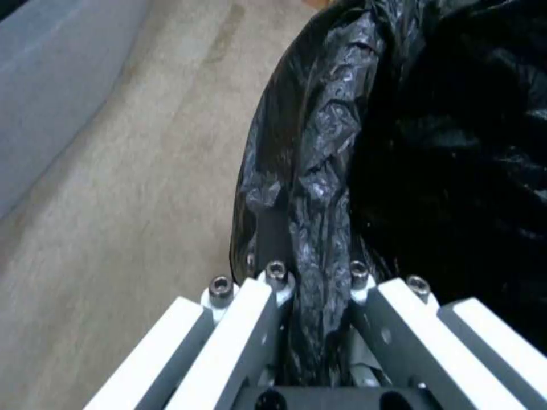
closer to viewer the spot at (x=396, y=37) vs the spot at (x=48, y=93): the spot at (x=396, y=37)
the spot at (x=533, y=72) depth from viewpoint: 17 centimetres
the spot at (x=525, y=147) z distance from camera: 18 centimetres
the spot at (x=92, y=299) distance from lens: 41 centimetres
